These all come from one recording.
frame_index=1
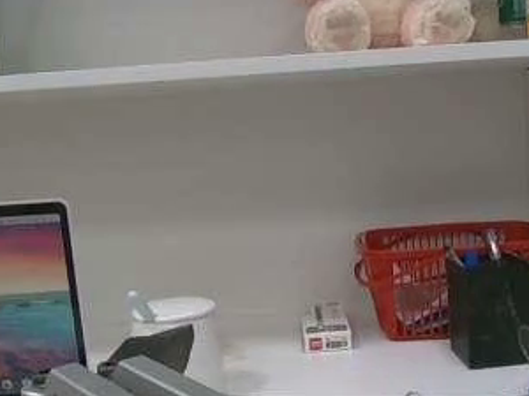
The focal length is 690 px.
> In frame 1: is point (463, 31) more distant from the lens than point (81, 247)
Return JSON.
{"estimate": false}
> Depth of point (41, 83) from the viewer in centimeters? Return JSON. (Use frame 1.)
{"estimate_cm": 76.4}
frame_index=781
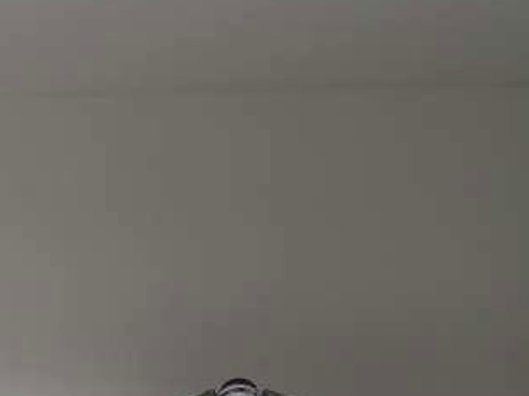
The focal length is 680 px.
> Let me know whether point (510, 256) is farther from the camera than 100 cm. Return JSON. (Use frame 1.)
{"estimate": false}
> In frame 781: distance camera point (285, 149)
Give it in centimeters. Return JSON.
{"estimate_cm": 39.0}
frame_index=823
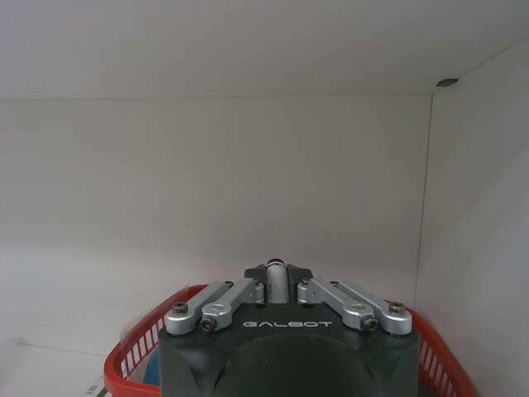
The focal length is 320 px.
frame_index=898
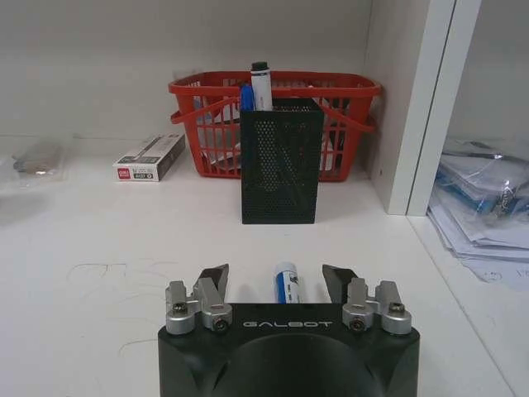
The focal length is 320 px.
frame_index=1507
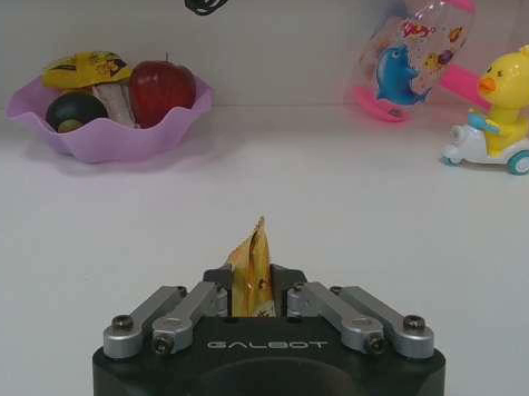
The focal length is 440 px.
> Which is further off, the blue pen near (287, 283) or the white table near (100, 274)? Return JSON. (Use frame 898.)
{"estimate": "white table"}
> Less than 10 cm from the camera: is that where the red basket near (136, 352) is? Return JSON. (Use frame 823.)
{"estimate": false}
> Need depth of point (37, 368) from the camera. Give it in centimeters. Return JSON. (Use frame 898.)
{"estimate_cm": 18.0}
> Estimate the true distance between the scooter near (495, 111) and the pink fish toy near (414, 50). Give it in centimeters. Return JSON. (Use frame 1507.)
{"estimate_cm": 12.1}
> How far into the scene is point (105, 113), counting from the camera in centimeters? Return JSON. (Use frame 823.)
{"estimate_cm": 38.1}
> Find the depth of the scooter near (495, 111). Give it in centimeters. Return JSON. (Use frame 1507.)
{"estimate_cm": 45.3}
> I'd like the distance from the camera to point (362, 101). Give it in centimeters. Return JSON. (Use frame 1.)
{"estimate_cm": 96.9}
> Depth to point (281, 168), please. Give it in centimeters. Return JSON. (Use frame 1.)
{"estimate_cm": 99.0}
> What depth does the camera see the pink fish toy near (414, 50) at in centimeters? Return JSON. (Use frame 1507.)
{"estimate_cm": 51.8}
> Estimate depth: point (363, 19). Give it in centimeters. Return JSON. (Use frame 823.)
{"estimate_cm": 15.6}
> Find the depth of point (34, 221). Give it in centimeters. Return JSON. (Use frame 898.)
{"estimate_cm": 32.5}
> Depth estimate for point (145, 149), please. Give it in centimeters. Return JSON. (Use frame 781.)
{"estimate_cm": 40.0}
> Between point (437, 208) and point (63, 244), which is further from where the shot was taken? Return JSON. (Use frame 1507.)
{"estimate": "point (437, 208)"}
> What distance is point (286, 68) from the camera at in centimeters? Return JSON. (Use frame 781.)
{"estimate_cm": 30.4}
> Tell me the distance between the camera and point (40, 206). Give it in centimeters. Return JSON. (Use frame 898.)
{"estimate_cm": 35.3}
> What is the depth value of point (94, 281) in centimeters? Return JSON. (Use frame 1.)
{"estimate_cm": 103.3}
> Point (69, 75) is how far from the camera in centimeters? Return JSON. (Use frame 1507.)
{"estimate_cm": 45.3}
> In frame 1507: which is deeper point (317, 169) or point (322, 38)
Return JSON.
{"estimate": "point (322, 38)"}
